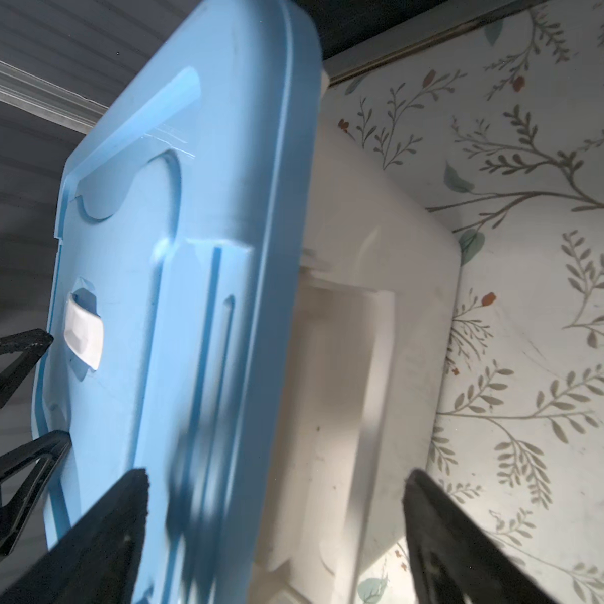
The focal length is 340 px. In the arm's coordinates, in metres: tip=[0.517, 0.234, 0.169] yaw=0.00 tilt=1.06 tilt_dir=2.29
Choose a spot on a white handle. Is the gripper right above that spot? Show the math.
White handle: at (83, 323)
Where the gripper would land: (271, 487)
Gap right in the picture ≈ -0.131 m
Gap up in the picture ≈ 0.057 m
Picture right, in the arm's axes = (cos(yaw), sin(yaw)) = (cos(0.00), sin(0.00)) = (1.000, 0.000)
Picture up, in the arm's axes = (-sin(yaw), cos(yaw)) = (0.000, 1.000)
Move = gap right * picture right + gap up * picture up = -0.131 * (1.000, 0.000) + 0.057 * (0.000, 1.000) = (-0.131, 0.057) m
Goal = tip + move = (0.517, 0.234) + (-0.131, 0.057) = (0.386, 0.291) m
Length of the move = sqrt((-0.131)^2 + 0.057^2) = 0.143 m
Lined up (within 0.02 m)? 0.143 >= 0.02, so no
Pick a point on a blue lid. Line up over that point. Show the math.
Blue lid: at (187, 179)
Where the gripper would land: (271, 487)
Gap right in the picture ≈ -0.009 m
Gap up in the picture ≈ 0.084 m
Picture right, in the arm's axes = (cos(yaw), sin(yaw)) = (cos(0.00), sin(0.00)) = (1.000, 0.000)
Picture up, in the arm's axes = (-sin(yaw), cos(yaw)) = (0.000, 1.000)
Move = gap right * picture right + gap up * picture up = -0.009 * (1.000, 0.000) + 0.084 * (0.000, 1.000) = (-0.009, 0.084) m
Goal = tip + move = (0.517, 0.234) + (-0.009, 0.084) = (0.508, 0.318) m
Length of the move = sqrt((-0.009)^2 + 0.084^2) = 0.084 m
Already lined up (within 0.02 m)? 0.084 >= 0.02, so no
